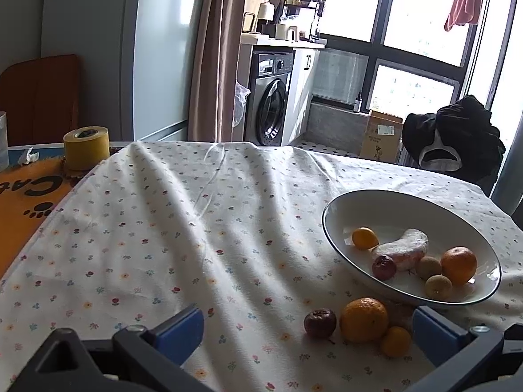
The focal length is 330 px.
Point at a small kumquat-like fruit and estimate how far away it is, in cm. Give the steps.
Pixel: (395, 341)
Edge pixels: (388, 358), (403, 327)
Apparent span = sqrt((403 - 388)**2 + (358 - 327)**2) = 34 px
True span ~ 2.7 cm
Depth = focal length * true span / apparent span = 330 * 2.7 / 34 = 26.2 cm
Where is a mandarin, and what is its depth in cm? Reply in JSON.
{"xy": [364, 319], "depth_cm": 24.4}
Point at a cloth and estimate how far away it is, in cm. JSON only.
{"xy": [276, 305], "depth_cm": 27.7}
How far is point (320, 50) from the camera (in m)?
2.628
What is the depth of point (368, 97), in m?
2.746
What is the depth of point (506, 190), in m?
1.275
